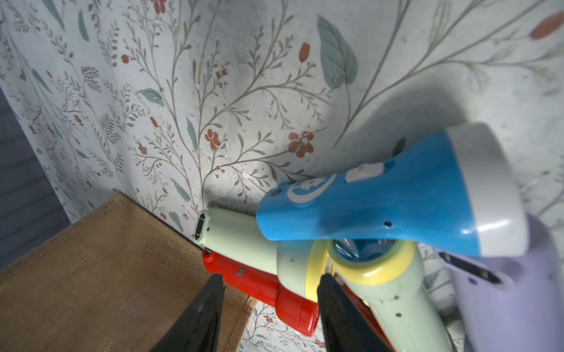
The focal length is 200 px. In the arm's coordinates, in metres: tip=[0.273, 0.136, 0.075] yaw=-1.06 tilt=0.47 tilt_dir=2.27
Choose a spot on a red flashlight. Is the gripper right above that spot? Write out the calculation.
Red flashlight: pixel (275, 292)
Spot straight below the gripper: (297, 237)
Offset right in the picture ≈ -0.017 m
Offset up in the picture ≈ -0.078 m
Picture right, in the arm's axes = (cos(yaw), sin(yaw)) = (cos(-1.06), sin(-1.06)) = (0.489, -0.872)
Picture up, in the arm's axes = (-sin(yaw), cos(yaw)) = (0.872, 0.489)
Move = offset right · picture right + offset up · picture up = -0.017 · (0.489, -0.872) + (-0.078) · (0.872, 0.489) = (-0.076, -0.023) m
Goal = tip + move = (0.273, 0.136) + (-0.076, -0.023) = (0.197, 0.113) m
Distance to move = √((-0.076)² + (-0.023)²) = 0.079 m
Lined up (within 0.02 m)? 0.079 ≥ 0.02, so no
